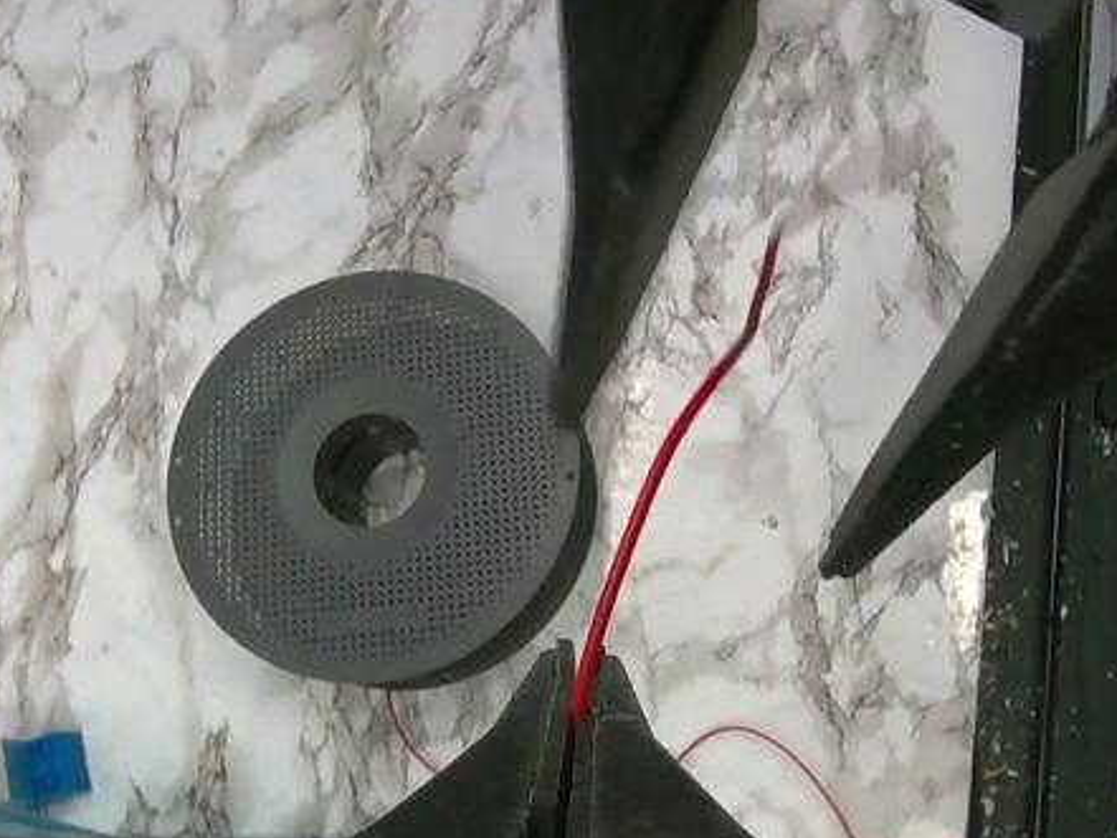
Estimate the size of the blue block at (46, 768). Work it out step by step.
Real size ≈ 3.5 cm
Opposite edges: (41, 734), (52, 801)
Apparent size = sqrt((52 - 41)^2 + (801 - 734)^2) = 68 px
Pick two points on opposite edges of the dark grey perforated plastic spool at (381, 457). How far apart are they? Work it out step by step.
Real size ≈ 19.8 cm
Opposite edges: (381, 274), (381, 684)
Apparent size = 684 - 274 = 410 px
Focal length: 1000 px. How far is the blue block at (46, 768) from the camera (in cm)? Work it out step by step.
Depth = focal length * real size / apparent size = 1000 * 3.5 / 68 = 51.5 cm
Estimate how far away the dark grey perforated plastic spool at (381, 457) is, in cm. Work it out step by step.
Depth = focal length * real size / apparent size = 1000 * 19.8 / 410 = 48.3 cm
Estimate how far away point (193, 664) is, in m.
0.525
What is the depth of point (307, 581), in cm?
45.7
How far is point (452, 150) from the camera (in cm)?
56.7
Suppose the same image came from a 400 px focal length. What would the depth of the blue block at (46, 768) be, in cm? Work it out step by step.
Depth = focal length * real size / apparent size = 400 * 3.5 / 68 = 20.6 cm
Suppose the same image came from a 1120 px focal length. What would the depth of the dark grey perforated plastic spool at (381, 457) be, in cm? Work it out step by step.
Depth = focal length * real size / apparent size = 1120 * 19.8 / 410 = 54.1 cm
